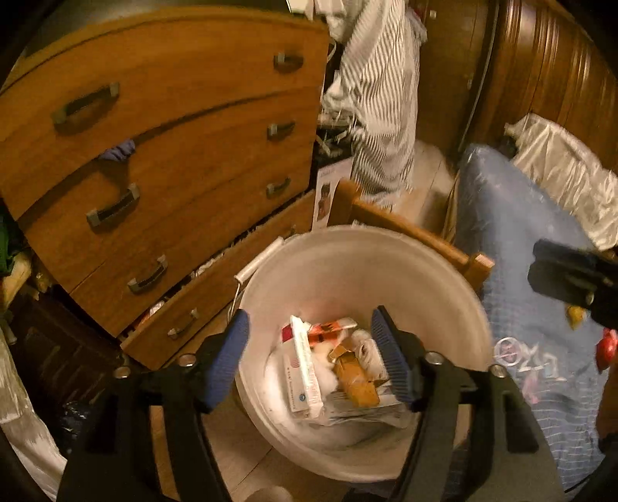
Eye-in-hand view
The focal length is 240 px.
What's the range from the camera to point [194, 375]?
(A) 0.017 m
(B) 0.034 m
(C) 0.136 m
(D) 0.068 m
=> (D) 0.068 m
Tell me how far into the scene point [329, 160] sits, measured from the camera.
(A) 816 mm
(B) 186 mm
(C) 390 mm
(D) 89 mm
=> (A) 816 mm
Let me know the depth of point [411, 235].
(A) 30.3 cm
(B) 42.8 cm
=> (A) 30.3 cm
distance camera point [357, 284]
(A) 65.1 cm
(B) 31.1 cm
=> (B) 31.1 cm
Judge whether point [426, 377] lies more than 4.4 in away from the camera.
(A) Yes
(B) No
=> (B) No
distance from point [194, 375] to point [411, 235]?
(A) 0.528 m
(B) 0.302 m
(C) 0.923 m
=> (B) 0.302 m
